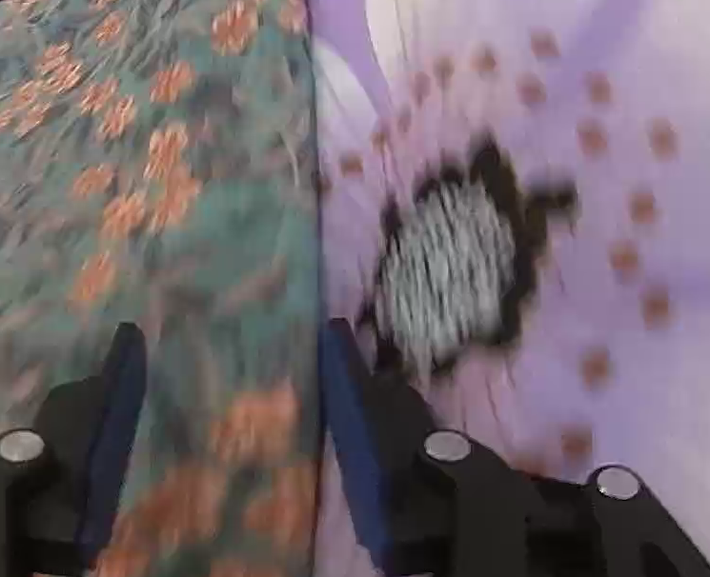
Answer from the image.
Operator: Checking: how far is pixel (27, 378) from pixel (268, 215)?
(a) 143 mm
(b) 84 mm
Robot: b
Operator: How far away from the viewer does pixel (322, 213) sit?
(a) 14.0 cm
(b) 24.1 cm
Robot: a
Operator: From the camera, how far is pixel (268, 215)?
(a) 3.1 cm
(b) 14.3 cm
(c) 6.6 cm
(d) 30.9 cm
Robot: b
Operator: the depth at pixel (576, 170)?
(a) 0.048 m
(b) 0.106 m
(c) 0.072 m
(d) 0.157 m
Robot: b
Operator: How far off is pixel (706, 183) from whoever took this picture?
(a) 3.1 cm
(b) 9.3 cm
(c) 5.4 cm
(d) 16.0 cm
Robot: b
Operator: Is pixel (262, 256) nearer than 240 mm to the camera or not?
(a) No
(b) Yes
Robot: b
